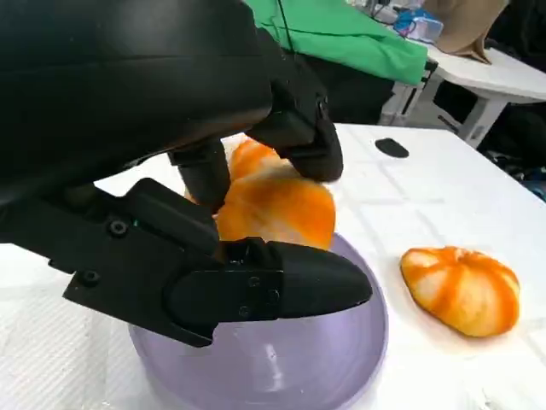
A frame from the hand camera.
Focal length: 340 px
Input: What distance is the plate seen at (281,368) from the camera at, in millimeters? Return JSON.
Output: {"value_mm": 237}
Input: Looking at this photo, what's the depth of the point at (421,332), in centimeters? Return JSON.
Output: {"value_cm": 28.8}
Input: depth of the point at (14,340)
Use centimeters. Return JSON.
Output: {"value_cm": 21.9}
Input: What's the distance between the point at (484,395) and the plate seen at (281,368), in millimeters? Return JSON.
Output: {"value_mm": 159}
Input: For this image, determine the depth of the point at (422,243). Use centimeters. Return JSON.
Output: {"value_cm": 38.6}
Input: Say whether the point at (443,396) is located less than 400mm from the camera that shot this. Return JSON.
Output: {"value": true}
